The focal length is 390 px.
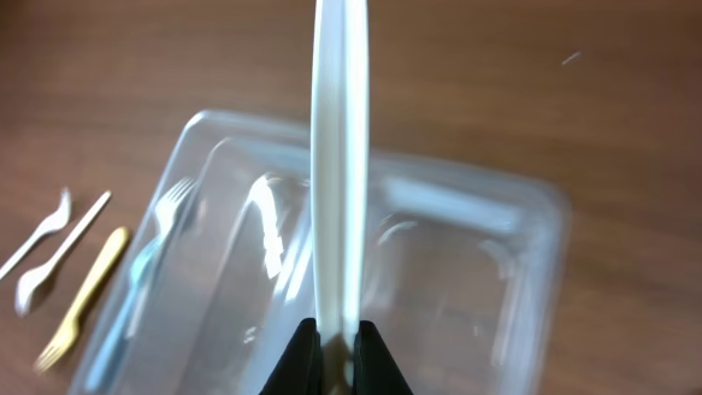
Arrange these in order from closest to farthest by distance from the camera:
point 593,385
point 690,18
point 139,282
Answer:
point 593,385 → point 690,18 → point 139,282

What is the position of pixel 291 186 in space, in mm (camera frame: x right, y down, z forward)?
(-56, -11, 368)

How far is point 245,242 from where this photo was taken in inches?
14.36

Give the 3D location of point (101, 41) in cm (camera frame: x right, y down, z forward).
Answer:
(-35.3, -22.1, 53.4)

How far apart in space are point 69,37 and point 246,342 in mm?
542

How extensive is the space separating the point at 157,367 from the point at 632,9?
515mm

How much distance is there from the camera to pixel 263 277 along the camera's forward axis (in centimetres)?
34.8

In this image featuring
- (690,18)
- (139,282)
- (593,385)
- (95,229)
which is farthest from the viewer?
(95,229)

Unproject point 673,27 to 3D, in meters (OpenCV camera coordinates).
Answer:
(0.250, -0.132, 0.309)

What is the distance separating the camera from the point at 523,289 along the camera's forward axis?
11.21 inches

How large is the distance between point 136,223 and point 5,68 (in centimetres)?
43.1

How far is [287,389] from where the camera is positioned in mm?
61

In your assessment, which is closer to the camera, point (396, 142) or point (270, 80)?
point (396, 142)

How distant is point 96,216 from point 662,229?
52.9cm

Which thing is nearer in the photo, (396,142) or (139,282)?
(396,142)

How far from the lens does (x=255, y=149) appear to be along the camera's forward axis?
39.4 centimetres

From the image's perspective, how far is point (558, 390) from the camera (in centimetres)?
26.1

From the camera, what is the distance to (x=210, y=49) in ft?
1.508

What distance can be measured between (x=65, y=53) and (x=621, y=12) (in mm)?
685

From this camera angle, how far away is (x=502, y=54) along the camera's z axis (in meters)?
0.345

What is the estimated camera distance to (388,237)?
0.325m

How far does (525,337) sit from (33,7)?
0.843 m

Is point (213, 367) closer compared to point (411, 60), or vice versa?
point (213, 367)
